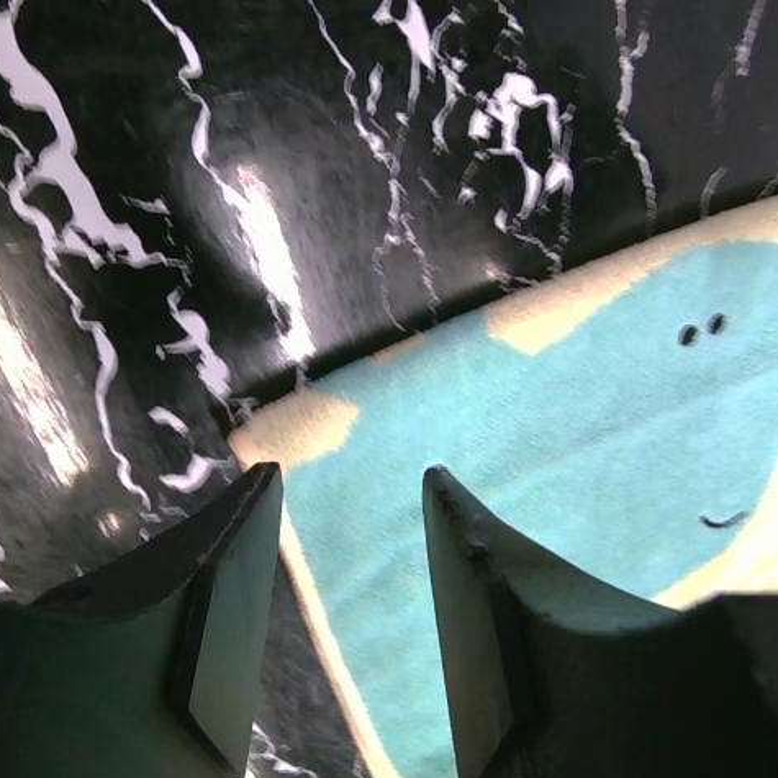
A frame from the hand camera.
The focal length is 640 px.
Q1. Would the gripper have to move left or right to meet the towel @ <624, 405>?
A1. right

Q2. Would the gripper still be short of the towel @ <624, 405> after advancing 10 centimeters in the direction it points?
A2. no

